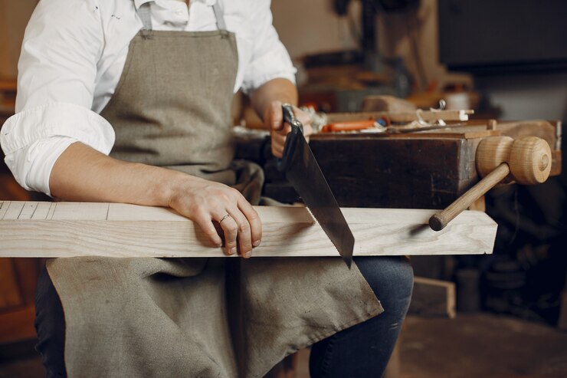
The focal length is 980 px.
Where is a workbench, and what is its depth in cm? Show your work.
Pixel: (401, 164)
Edges: (242, 157), (559, 146)
Span in pixels = sqrt((559 - 242)**2 + (157 - 146)**2) = 317 px
Real span ~ 77.1 cm
Distance = focal length * real span / span in pixels = 980 * 77.1 / 317 = 238.4 cm
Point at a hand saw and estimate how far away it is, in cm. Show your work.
Pixel: (313, 187)
Edges: (283, 106), (350, 264)
Span in pixels = sqrt((350 - 283)**2 + (264 - 106)**2) = 172 px
Real span ~ 36.7 cm
Distance = focal length * real span / span in pixels = 980 * 36.7 / 172 = 209.1 cm
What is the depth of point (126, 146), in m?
2.51
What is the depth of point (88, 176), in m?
2.18
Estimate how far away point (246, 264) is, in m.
2.23
